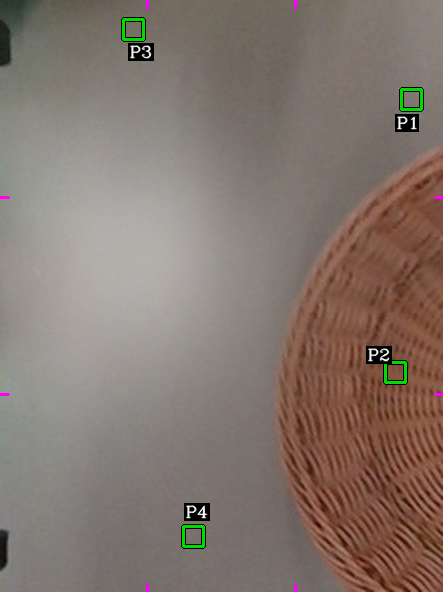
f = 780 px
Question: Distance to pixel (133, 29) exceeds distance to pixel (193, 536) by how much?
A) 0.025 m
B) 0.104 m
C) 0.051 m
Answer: B

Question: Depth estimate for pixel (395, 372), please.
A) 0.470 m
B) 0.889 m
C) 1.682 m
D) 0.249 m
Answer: A

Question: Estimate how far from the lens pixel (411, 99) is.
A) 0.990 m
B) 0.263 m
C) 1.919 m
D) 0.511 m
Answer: D

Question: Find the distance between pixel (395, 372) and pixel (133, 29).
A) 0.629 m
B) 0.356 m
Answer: B

